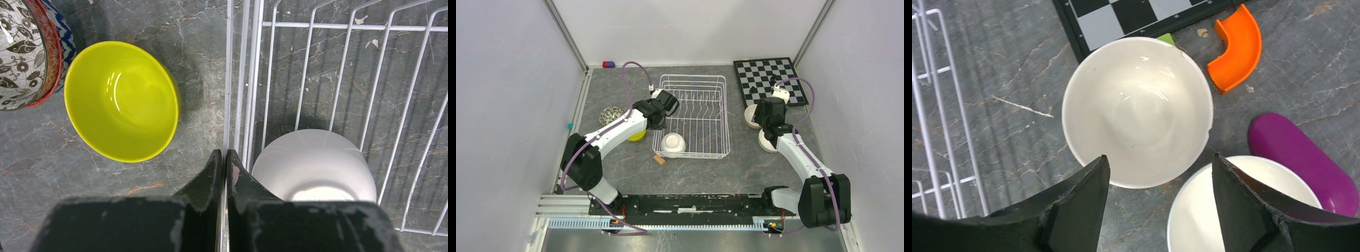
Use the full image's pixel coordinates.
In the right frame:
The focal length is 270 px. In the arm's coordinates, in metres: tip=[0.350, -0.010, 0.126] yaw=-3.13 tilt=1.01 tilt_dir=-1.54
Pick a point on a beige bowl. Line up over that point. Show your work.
Beige bowl: at (1137, 109)
Spot straight below the gripper: (1164, 162)
Gap right in the image ≈ -0.026 m
Gap up in the image ≈ 0.051 m
Image right, in the arm's axes = (cos(yaw), sin(yaw)) = (cos(-3.13), sin(-3.13)) = (-1.000, -0.012)
Image up, in the arm's axes = (-sin(yaw), cos(yaw)) = (0.012, -1.000)
Move = gap right × image right + gap up × image up = -0.026 × (-1.000, -0.012) + 0.051 × (0.012, -1.000) = (0.027, -0.051) m
Target = tip + move = (0.350, -0.010) + (0.027, -0.051) = (0.377, -0.061) m
Length of the move = √(0.027² + (-0.051)²) = 0.058 m
Lined up before moving (within 0.02 m)? 0.058 ≥ 0.02, so no
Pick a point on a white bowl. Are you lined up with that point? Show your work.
White bowl: at (1205, 224)
Spot straight below the gripper: (1164, 162)
Gap right in the image ≈ 0.037 m
Gap up in the image ≈ -0.057 m
Image right, in the arm's axes = (cos(yaw), sin(yaw)) = (cos(-3.13), sin(-3.13)) = (-1.000, -0.012)
Image up, in the arm's axes = (-sin(yaw), cos(yaw)) = (0.012, -1.000)
Move = gap right × image right + gap up × image up = 0.037 × (-1.000, -0.012) + (-0.057) × (0.012, -1.000) = (-0.038, 0.057) m
Target = tip + move = (0.350, -0.010) + (-0.038, 0.057) = (0.312, 0.047) m
Length of the move = √((-0.038)² + 0.057²) = 0.069 m
Lined up (within 0.02 m)? 0.069 ≥ 0.02, so no
